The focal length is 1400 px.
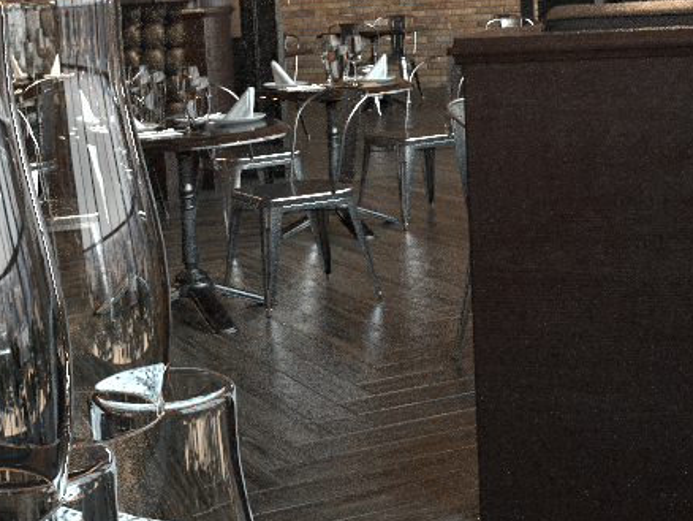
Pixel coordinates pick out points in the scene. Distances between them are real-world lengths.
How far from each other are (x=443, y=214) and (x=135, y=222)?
22.9 feet

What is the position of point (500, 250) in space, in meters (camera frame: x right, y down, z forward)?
(0.35, -0.02, 3.26)

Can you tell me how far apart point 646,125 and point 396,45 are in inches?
447

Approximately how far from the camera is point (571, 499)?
10.9 feet

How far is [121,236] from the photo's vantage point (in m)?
0.63

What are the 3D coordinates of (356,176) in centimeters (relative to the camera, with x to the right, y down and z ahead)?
(6, -55, 916)

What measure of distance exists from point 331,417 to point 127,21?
17.5ft

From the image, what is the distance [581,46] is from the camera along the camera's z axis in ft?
10.1

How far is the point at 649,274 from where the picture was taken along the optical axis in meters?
3.17

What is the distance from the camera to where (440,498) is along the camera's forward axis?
3587mm

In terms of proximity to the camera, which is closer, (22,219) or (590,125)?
(22,219)

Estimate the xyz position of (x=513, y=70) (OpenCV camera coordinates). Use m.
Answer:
(0.37, -0.43, 3.17)

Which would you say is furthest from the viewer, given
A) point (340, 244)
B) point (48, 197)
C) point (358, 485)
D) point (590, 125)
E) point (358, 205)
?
point (358, 205)

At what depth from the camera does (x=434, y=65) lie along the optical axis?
15.5 metres

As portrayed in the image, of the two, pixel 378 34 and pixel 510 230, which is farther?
pixel 378 34

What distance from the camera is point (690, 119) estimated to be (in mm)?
3073

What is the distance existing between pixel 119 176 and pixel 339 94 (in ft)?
20.3

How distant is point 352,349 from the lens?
501 cm

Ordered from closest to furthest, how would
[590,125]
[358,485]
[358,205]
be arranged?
[590,125], [358,485], [358,205]

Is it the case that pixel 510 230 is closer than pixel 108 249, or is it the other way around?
pixel 108 249

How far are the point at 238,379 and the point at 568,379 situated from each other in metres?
1.67

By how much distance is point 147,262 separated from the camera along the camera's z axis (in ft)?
2.13

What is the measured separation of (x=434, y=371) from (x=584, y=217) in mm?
1592
